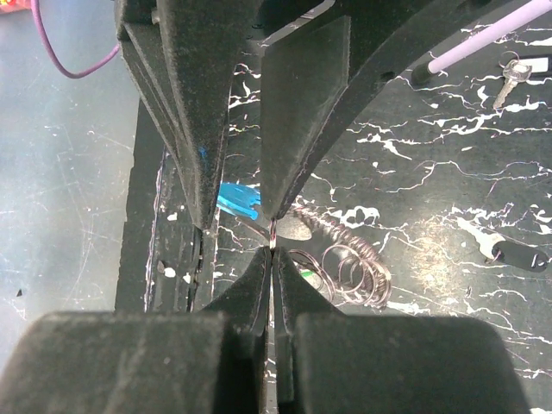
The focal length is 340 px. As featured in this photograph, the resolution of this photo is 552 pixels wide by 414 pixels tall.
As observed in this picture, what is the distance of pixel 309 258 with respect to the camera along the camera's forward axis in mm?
393

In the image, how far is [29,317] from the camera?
1.772ft

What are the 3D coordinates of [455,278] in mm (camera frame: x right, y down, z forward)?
(187, 70, 349)

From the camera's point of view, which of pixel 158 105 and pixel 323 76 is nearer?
pixel 323 76

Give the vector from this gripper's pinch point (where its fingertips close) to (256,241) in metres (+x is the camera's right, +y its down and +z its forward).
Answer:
(-0.023, 0.019, 0.277)

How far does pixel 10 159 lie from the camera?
602 millimetres

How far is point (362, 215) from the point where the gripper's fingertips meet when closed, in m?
0.259

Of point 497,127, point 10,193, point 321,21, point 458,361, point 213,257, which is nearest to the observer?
point 458,361

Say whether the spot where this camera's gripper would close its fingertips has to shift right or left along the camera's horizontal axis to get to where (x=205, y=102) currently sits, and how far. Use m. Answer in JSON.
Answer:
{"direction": "left", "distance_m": 0.018}

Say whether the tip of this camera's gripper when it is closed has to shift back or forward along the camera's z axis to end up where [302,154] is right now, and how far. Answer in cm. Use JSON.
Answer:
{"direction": "back", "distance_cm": 2.3}

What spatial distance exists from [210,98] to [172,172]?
16.35 inches

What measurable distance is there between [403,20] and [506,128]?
34.3cm

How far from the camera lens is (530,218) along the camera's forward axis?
334mm

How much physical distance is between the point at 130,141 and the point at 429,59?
1.385ft

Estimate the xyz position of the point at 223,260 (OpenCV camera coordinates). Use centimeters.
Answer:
(-6.8, 6.4, 43.8)

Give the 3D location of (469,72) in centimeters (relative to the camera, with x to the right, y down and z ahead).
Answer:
(21.3, -15.2, 36.8)

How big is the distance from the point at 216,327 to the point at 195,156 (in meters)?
0.082

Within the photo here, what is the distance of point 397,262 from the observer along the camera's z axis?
1.213ft

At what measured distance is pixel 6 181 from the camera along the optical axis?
59.8cm

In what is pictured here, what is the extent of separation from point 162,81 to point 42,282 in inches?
22.34

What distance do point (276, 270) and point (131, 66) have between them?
93 mm

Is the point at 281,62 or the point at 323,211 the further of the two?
the point at 323,211

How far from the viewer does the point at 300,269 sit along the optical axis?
40.2 cm

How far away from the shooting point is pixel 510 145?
1.139ft

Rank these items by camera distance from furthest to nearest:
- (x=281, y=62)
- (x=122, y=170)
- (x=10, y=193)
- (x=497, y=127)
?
(x=10, y=193), (x=122, y=170), (x=497, y=127), (x=281, y=62)

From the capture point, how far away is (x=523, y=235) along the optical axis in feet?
1.097

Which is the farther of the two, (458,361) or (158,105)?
(158,105)
